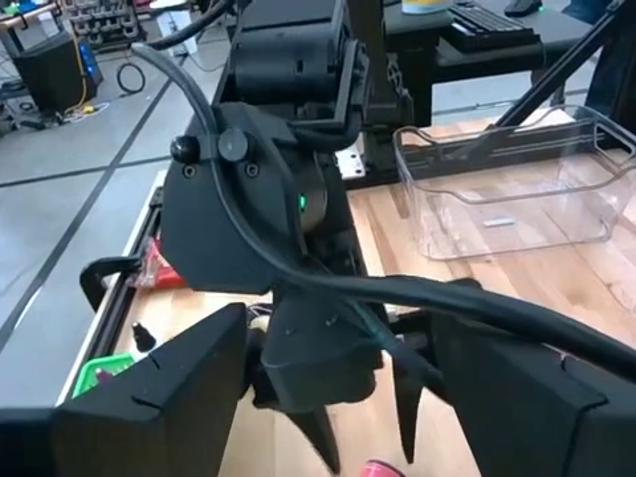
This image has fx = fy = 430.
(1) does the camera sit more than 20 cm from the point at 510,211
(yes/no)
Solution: Yes
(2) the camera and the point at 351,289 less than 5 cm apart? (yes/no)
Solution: No
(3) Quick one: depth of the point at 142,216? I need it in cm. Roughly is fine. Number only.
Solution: 68
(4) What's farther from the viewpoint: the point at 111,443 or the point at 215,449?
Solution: point at 215,449
